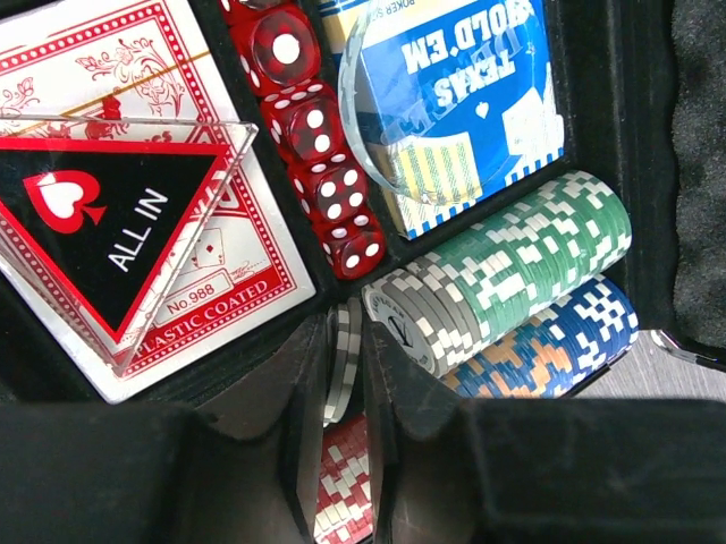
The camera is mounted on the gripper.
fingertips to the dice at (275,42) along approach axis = 3.6 centimetres
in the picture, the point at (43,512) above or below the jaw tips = below
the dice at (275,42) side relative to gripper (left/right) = left
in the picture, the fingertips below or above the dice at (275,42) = below
